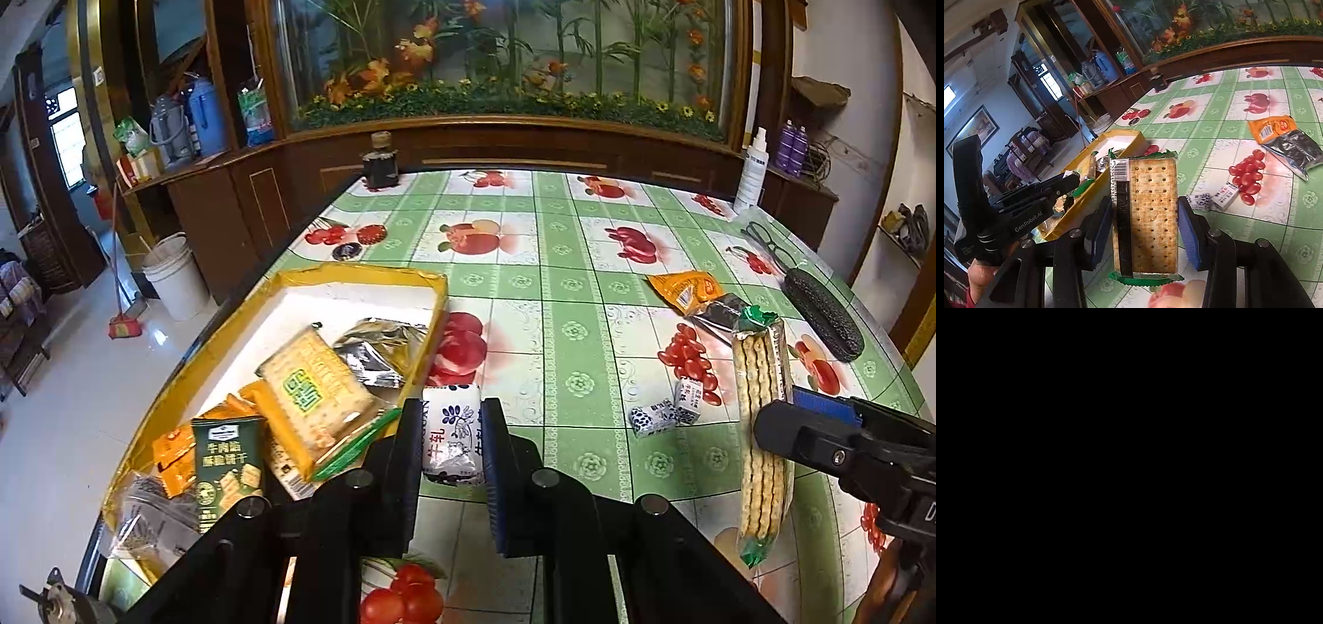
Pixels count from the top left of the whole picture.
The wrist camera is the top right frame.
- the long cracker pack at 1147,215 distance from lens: 0.110 meters
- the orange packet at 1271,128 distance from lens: 0.202 meters
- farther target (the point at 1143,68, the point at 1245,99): the point at 1143,68
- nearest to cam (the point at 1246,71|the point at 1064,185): the point at 1064,185
